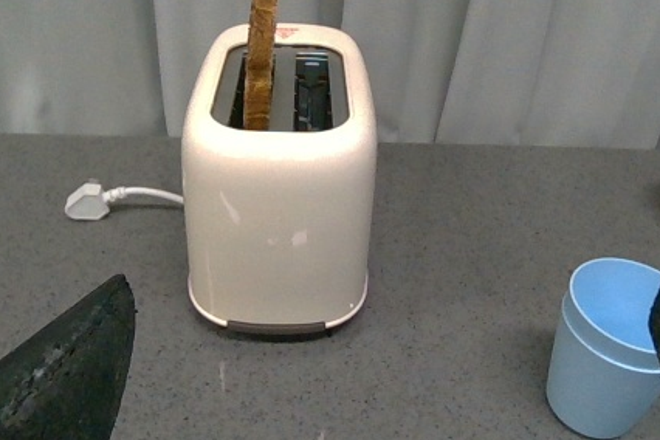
Operator: I want to know how far the toaster at (278, 199) is from the camera. [millimetres]
Robot: About 381 millimetres.
Operator: Check whether the toaster at (278, 199) lies right of the TCP.
Robot: No.
